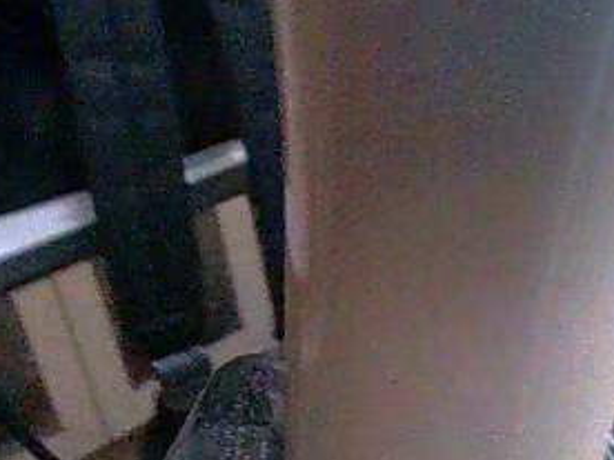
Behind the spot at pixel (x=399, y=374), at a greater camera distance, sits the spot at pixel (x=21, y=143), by 42 cm.
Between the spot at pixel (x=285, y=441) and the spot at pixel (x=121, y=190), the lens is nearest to the spot at pixel (x=285, y=441).
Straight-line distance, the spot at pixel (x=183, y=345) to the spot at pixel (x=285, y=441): 38 cm.
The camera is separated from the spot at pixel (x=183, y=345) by 43 cm.
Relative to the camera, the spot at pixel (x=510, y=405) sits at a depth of 5 cm.
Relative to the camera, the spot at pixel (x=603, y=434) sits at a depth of 6 cm.
